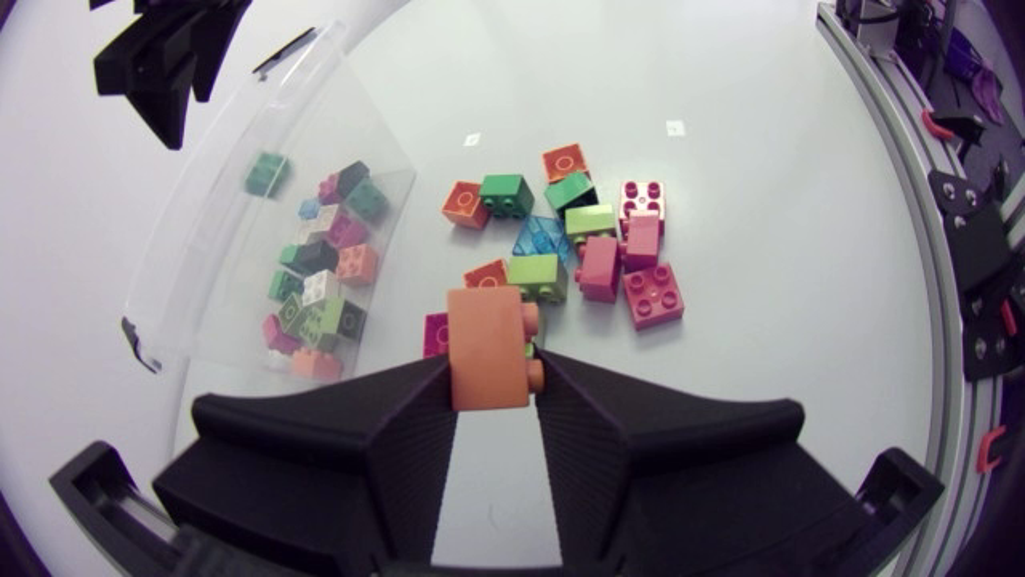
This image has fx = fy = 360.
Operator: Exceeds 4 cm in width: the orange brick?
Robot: No.
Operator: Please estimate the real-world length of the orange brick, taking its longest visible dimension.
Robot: The estimate for the length of the orange brick is 3.1 cm.
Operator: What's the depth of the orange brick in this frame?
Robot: The camera sees the orange brick at a depth of 8.8 cm.
